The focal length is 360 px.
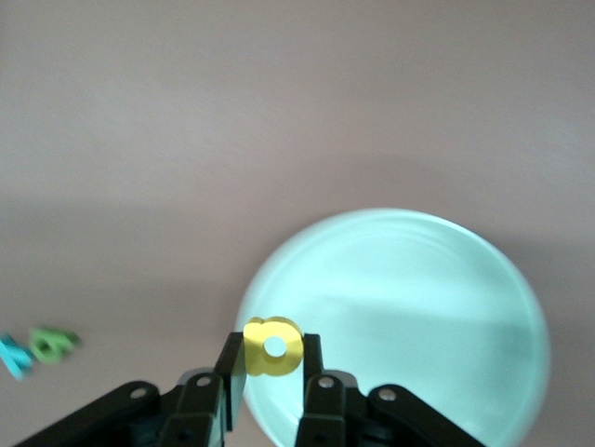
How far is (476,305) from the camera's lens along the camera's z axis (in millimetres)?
245

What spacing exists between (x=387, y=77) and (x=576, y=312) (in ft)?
0.686

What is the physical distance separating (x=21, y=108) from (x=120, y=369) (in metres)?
0.214

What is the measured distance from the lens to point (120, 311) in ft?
0.920

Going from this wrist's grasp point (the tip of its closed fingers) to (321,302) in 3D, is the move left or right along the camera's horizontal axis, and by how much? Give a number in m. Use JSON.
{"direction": "right", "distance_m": 0.026}

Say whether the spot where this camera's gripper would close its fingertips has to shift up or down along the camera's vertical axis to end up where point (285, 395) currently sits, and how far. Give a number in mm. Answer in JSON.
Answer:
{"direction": "down", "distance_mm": 65}

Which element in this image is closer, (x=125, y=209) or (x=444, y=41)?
(x=444, y=41)

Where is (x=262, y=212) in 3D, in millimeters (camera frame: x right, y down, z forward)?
(-27, -9, 260)

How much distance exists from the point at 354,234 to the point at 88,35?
0.775ft

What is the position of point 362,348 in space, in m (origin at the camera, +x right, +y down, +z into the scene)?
(0.045, 0.089, 0.258)

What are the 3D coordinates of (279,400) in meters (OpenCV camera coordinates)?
(-0.015, 0.128, 0.261)

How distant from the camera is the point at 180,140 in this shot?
25.9 centimetres

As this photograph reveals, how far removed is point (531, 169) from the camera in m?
0.240

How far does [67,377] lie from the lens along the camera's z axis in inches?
11.49

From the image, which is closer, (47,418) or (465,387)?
(465,387)

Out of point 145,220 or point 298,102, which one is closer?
point 298,102

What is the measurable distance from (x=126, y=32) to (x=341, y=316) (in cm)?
25.3

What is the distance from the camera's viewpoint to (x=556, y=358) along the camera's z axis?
0.831 ft

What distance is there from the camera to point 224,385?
0.122m

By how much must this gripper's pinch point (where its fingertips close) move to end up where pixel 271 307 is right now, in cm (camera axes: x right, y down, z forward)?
(-0.9, -0.2, 8.7)

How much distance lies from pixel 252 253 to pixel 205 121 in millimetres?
100

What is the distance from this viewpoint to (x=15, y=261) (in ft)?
0.928

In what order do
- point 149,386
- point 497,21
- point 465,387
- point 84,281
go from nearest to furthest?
point 149,386 → point 497,21 → point 465,387 → point 84,281

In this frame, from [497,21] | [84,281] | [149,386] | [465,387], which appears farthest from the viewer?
[84,281]

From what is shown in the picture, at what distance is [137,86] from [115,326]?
0.184 metres

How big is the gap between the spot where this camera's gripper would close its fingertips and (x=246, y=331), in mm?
24

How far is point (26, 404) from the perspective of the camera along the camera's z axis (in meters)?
0.298
